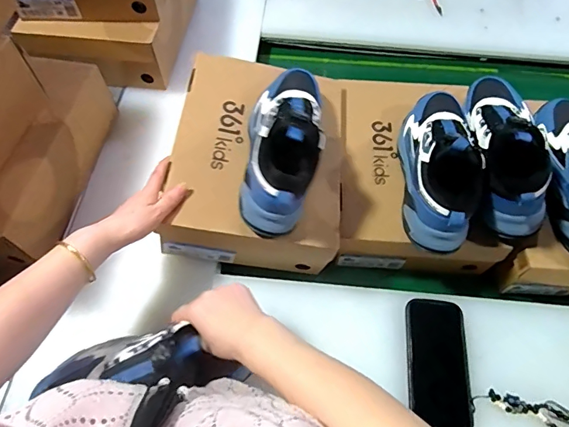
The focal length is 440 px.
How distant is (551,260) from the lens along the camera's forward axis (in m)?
0.61

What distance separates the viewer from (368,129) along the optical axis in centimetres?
71.5

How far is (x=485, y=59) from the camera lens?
3.116 feet

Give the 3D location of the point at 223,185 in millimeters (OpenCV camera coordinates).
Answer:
(-85, -42, 609)

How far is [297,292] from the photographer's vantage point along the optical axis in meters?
0.68

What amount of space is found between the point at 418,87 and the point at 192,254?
487 millimetres

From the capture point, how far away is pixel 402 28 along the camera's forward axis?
946 millimetres

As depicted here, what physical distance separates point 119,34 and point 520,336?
803mm

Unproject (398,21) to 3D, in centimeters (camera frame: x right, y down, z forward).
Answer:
(26.0, -43.7, 94.9)

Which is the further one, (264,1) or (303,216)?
(264,1)

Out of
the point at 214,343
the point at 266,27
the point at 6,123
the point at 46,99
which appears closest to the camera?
the point at 214,343

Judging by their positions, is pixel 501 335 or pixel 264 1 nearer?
pixel 501 335

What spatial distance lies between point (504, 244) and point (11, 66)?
2.381ft

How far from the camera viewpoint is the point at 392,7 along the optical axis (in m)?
0.96

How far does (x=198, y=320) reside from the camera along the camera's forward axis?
506 millimetres

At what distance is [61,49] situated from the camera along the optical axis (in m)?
0.73

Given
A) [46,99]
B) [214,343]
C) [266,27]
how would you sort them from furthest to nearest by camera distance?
[266,27] → [46,99] → [214,343]

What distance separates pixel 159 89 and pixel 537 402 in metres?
0.79

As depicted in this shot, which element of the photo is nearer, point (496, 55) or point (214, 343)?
point (214, 343)

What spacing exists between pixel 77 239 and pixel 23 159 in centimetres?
20.1

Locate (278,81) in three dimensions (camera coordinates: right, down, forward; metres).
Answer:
(-0.009, -0.200, 0.638)

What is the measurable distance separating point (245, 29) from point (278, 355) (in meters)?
0.73

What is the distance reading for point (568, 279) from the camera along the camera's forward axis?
634mm
